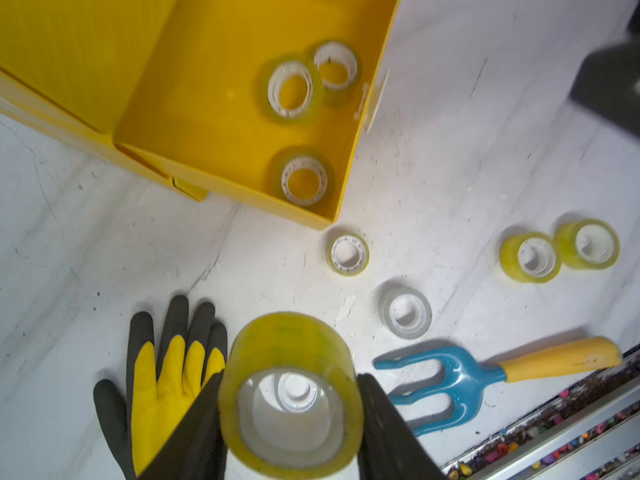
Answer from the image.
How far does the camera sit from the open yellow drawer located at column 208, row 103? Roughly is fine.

9 in

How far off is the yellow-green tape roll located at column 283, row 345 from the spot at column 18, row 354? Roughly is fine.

15 in

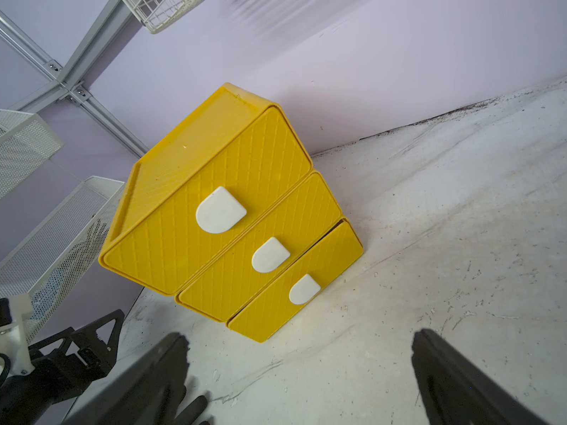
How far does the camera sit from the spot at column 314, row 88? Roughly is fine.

17 in

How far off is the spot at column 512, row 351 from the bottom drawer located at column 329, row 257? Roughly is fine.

7 in

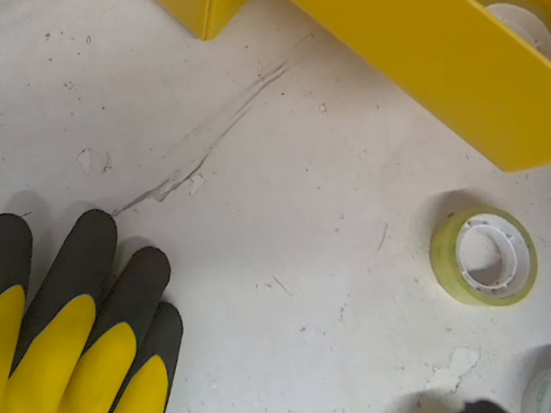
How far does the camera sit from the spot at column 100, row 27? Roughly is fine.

10 in

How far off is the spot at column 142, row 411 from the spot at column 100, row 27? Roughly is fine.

7 in

